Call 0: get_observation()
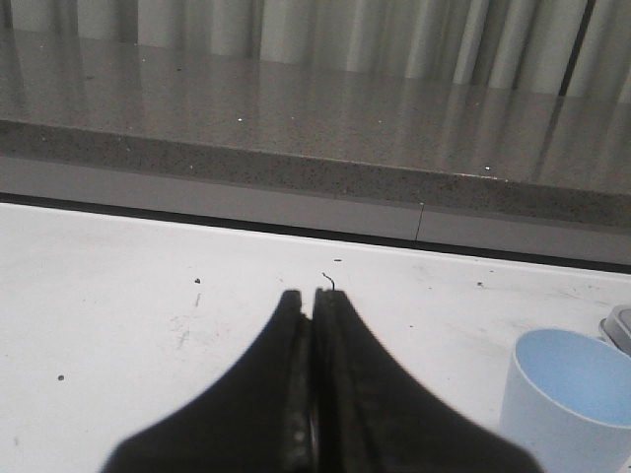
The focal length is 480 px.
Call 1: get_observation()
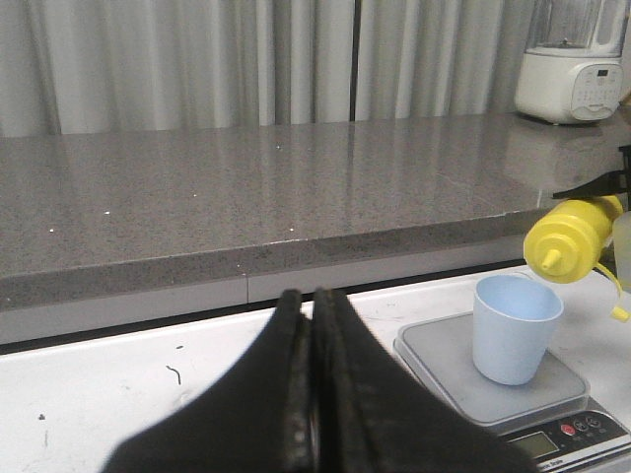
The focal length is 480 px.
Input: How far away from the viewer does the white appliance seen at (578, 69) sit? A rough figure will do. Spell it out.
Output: one hundred fourteen centimetres
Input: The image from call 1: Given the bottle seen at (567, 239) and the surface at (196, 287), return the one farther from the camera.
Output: the surface at (196, 287)
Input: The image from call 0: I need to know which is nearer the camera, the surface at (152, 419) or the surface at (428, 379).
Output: the surface at (152, 419)
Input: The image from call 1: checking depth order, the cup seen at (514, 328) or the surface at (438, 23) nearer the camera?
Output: the cup seen at (514, 328)
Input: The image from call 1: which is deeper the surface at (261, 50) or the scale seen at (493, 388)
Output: the surface at (261, 50)
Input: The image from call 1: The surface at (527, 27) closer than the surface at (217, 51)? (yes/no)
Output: no
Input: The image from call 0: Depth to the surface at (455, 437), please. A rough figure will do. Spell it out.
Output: six centimetres
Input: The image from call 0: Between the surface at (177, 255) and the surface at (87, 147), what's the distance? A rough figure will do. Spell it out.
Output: sixteen centimetres
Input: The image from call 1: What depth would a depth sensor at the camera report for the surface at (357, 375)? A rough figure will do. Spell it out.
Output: eight centimetres
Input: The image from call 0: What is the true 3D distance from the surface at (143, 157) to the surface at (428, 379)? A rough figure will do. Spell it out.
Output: thirty-six centimetres
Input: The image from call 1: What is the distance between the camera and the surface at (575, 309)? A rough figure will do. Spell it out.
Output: sixty-four centimetres
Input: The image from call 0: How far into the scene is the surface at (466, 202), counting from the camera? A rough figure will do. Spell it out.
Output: fifty-three centimetres
